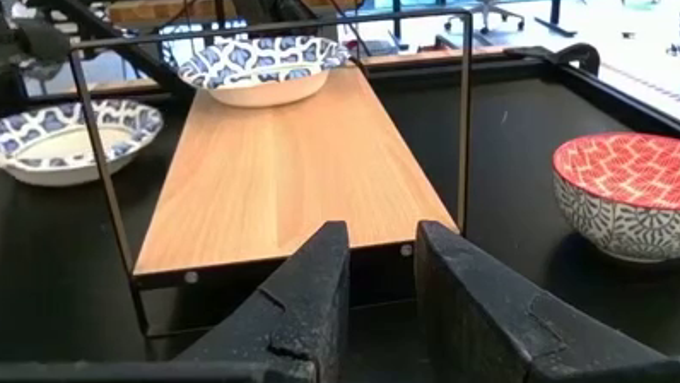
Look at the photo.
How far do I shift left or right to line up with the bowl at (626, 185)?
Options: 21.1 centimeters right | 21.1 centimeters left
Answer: 21.1 centimeters right
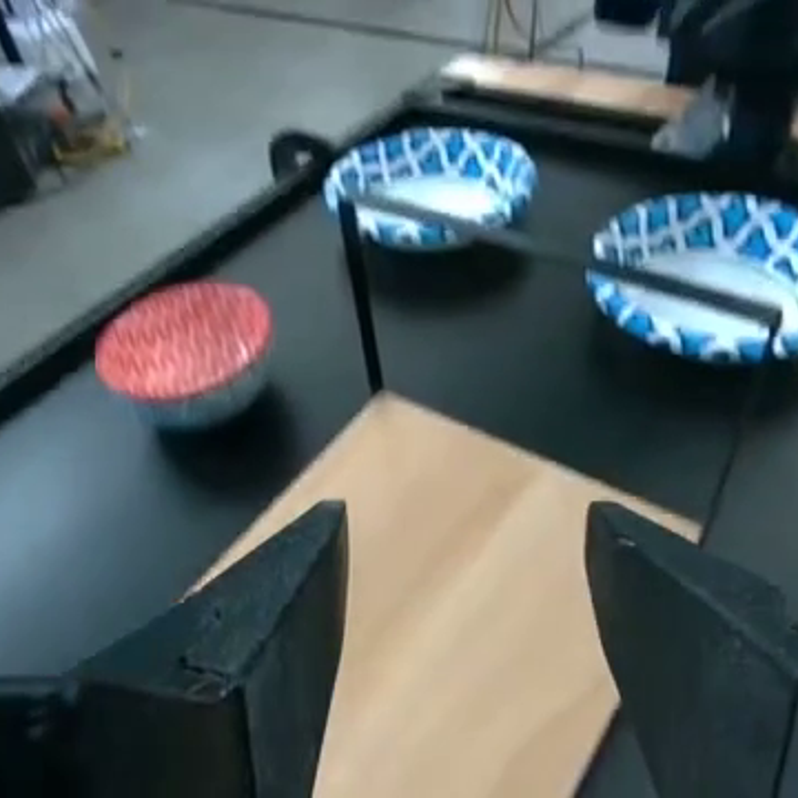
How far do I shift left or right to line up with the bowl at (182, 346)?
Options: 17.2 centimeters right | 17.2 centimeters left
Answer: 17.2 centimeters left
